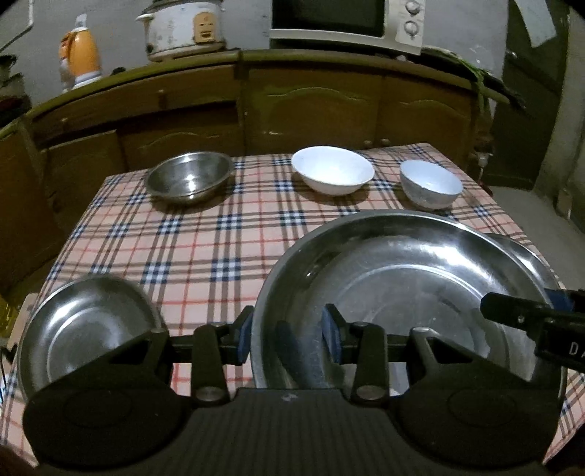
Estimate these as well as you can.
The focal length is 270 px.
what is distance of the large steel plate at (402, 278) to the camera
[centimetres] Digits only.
19.8

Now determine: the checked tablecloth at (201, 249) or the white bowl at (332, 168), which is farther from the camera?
white bowl

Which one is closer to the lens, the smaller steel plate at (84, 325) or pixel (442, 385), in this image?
pixel (442, 385)

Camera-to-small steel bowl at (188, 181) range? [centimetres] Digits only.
50.8

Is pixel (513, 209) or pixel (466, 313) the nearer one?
pixel (466, 313)

